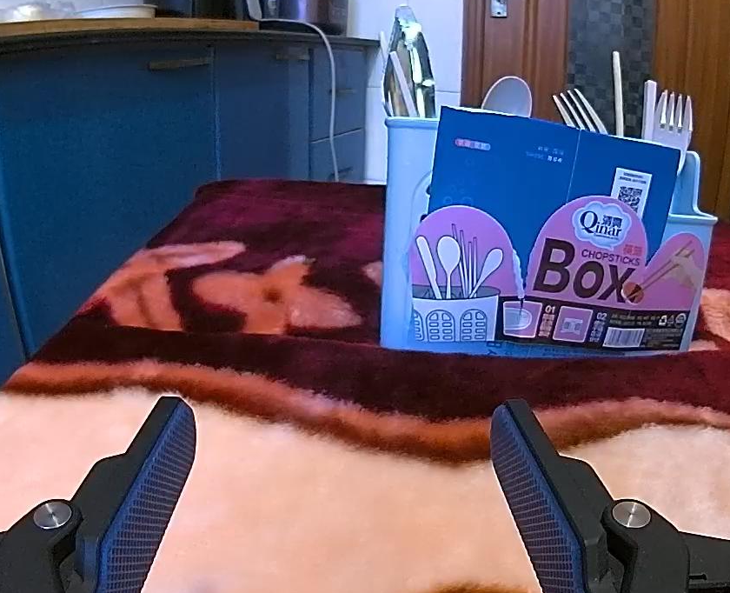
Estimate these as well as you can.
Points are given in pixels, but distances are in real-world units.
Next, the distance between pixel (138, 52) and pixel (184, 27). around 10.1cm
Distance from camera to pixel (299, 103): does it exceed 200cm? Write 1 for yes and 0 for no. 0
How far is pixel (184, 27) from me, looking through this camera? around 74.0cm
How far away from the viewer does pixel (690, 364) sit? around 24.9cm
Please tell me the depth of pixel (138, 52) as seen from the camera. around 68.4cm
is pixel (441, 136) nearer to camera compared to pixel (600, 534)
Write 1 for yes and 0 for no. 0
